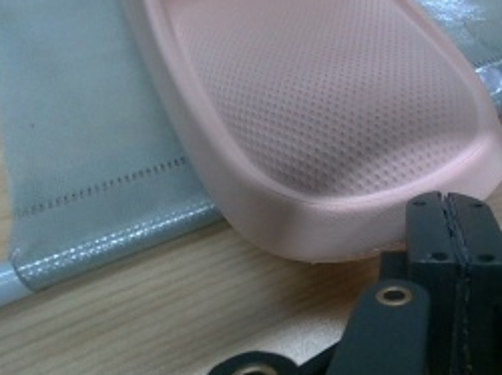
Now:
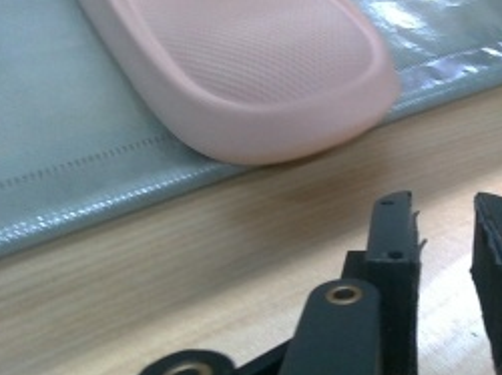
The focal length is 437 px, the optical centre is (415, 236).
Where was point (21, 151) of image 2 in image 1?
[71, 165]
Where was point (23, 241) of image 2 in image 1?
[72, 268]
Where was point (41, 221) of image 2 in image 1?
[90, 246]
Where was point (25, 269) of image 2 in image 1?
[74, 299]
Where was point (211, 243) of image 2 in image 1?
[270, 271]
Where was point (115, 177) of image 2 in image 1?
[167, 195]
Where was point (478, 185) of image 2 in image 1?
out of view
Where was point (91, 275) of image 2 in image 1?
[142, 307]
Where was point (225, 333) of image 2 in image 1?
out of view
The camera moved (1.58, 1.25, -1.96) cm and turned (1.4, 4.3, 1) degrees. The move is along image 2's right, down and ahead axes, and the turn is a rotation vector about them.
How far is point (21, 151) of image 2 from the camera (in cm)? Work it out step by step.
Same point in image 1: (71, 165)
Lens distortion: small
With the camera's turn undone = (71, 165) rotated by (-1.4, -4.3, -1) degrees = (15, 178)
Parallax in y = 178 − 151 = 27 px
Pixels from centre = 178 − 236 = -58 px
Depth = (focal length × move down − pixels from centre × move ahead) ÷ parallax = (437 × 1.25 − (-58) × (-1.96)) ÷ 27 = (546.25 − 113.68) ÷ 27 = 432.57 ÷ 27 = 16.0 cm
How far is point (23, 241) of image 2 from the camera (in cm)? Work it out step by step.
Same point in image 1: (72, 268)
Lens distortion: too large to triangulate
Depth ≈ 13.7 cm
